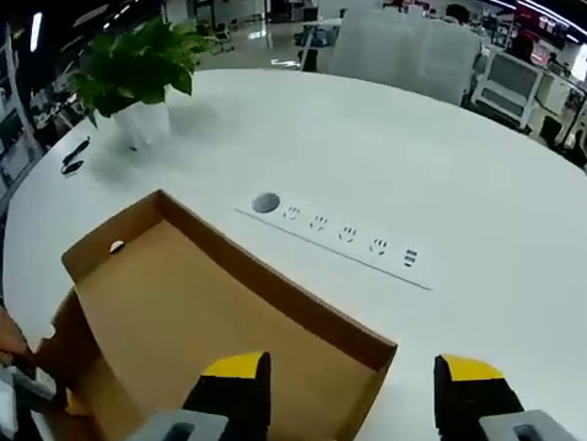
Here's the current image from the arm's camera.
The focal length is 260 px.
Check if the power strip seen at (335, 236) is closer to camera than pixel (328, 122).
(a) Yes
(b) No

(a) Yes

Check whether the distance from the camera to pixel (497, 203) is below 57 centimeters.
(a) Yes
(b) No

(a) Yes

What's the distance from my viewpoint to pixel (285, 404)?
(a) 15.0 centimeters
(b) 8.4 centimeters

(a) 15.0 centimeters

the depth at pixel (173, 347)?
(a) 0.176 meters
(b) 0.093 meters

(a) 0.176 meters

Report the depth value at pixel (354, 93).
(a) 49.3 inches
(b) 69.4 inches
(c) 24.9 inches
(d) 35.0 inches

(c) 24.9 inches

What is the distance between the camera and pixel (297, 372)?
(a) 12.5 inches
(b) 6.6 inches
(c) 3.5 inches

(b) 6.6 inches

